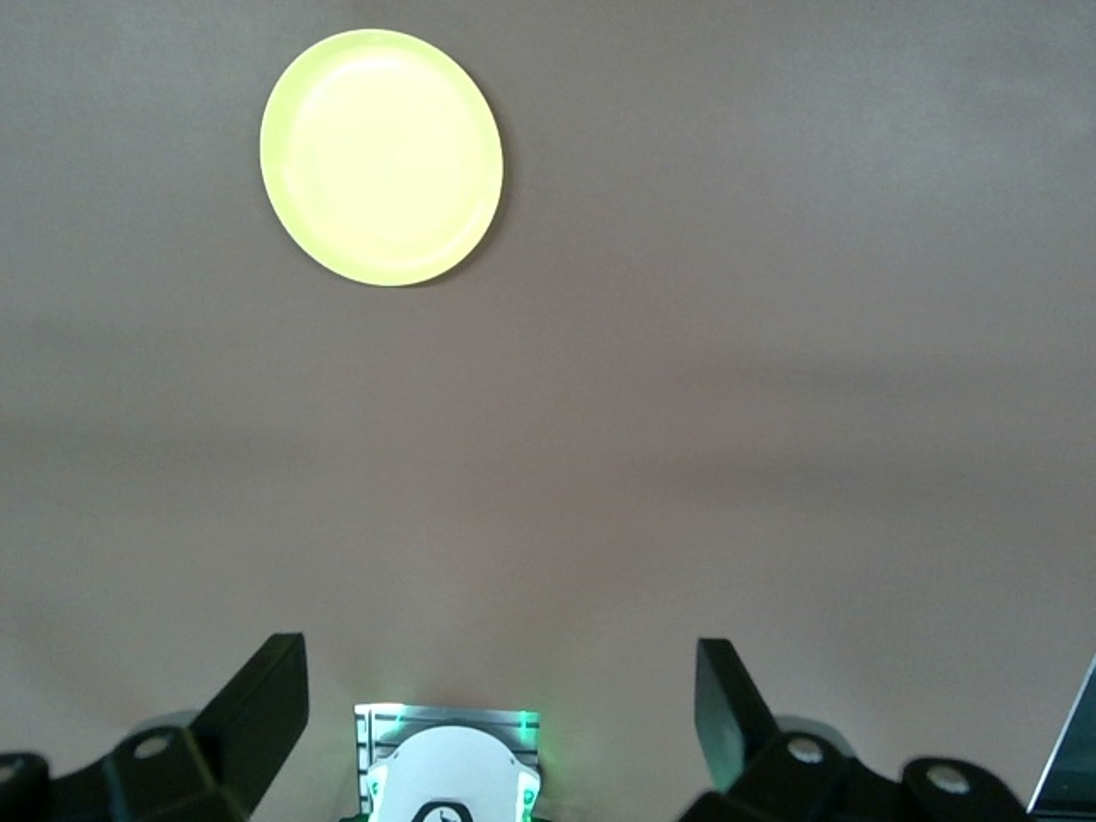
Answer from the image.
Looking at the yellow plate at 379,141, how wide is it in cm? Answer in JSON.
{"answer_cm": 19}
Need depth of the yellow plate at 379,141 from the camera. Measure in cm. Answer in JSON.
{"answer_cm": 52}
